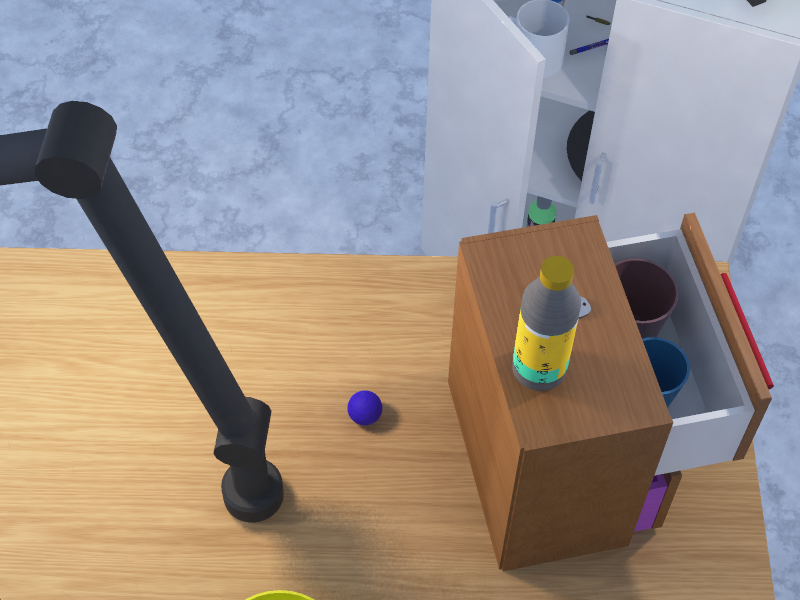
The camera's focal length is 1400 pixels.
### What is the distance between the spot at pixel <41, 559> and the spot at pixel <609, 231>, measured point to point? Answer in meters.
1.36 metres

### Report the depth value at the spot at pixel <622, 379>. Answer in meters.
1.41 metres

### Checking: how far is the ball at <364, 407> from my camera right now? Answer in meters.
1.69 metres

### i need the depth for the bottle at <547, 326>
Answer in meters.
1.31 metres

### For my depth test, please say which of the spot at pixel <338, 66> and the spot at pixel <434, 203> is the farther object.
the spot at pixel <338, 66>

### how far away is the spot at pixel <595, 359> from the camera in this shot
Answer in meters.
1.43 metres

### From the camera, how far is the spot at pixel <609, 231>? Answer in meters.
2.62 metres

